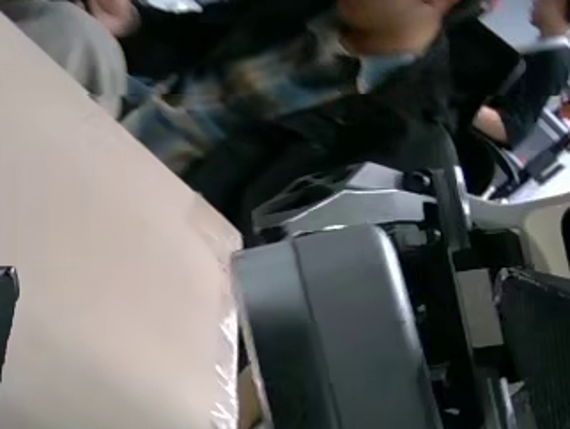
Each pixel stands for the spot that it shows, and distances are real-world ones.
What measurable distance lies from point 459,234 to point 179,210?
45.8cm

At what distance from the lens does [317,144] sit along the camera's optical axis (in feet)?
3.15

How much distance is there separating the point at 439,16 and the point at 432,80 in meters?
0.09

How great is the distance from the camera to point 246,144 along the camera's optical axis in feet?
3.17

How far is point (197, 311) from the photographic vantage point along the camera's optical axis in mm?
489

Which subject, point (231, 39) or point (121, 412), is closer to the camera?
point (121, 412)

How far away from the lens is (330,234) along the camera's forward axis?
0.386 ft

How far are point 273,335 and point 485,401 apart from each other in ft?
0.25

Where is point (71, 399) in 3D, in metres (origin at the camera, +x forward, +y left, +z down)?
(0.321, 0.101, 0.089)

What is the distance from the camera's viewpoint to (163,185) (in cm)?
62.2

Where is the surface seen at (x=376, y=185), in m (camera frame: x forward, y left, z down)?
(0.151, -0.019, -0.006)

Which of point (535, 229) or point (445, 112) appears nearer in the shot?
point (535, 229)

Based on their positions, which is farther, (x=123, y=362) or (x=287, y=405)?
(x=123, y=362)

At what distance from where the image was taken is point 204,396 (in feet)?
1.38

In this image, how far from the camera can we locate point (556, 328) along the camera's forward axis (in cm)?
9.3

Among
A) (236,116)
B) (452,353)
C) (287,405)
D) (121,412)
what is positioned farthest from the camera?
(236,116)

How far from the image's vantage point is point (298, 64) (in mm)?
973

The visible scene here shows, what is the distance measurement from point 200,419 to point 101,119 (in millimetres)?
329

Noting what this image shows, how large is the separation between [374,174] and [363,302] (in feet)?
0.16

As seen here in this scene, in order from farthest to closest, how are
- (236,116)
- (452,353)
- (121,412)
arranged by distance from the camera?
(236,116)
(121,412)
(452,353)

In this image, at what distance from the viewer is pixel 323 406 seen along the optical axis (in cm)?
10.8

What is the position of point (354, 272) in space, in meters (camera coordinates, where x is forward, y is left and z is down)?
(0.113, -0.011, 0.009)

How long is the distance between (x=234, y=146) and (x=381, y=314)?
2.833 feet
